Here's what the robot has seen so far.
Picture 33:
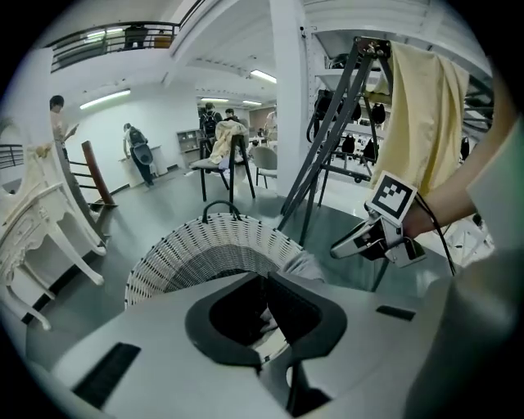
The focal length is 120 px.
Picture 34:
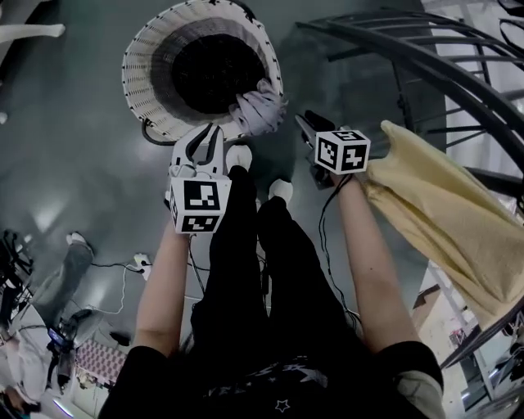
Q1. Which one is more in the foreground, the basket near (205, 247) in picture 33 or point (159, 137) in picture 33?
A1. the basket near (205, 247) in picture 33

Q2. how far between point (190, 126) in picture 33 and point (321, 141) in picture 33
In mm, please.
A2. 4385 mm

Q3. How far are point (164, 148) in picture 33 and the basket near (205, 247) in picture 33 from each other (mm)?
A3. 3955 mm

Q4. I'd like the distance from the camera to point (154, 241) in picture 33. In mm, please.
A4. 839 mm

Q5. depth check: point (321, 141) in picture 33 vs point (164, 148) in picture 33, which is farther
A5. point (164, 148) in picture 33

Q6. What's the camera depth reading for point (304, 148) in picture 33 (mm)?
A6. 969 mm

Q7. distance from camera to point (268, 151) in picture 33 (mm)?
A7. 1283 mm

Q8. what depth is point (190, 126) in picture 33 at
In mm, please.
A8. 3100 mm

